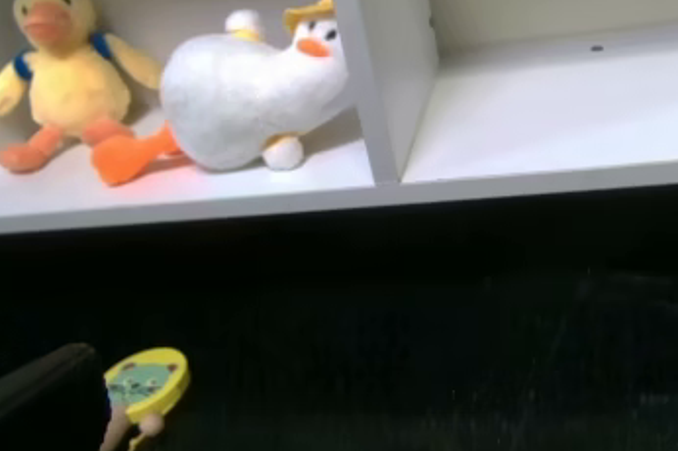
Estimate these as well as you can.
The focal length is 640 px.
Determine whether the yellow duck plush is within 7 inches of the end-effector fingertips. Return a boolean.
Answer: false
